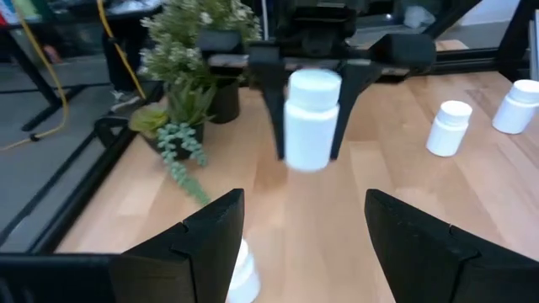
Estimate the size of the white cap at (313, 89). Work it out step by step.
Actual size ~ 3.6 cm
Endpoints: (288, 88), (339, 91)
Size in the image = sqrt((339 - 288)**2 + (91 - 88)**2) = 51 px
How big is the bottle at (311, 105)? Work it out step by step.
Actual size ~ 8.1 cm
Endpoints: (306, 170), (315, 69)
Size in the image = sqrt((315 - 306)**2 + (170 - 69)**2) = 101 px
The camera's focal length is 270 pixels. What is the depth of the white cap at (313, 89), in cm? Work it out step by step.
Distance = focal length * actual size / size in the image = 270 * 3.6 / 51 = 19.1 cm
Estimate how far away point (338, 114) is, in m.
0.224
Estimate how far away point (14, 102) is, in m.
2.652
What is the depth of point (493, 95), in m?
0.491
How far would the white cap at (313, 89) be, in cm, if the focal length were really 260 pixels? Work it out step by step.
Distance = focal length * actual size / size in the image = 260 * 3.6 / 51 = 18.4 cm
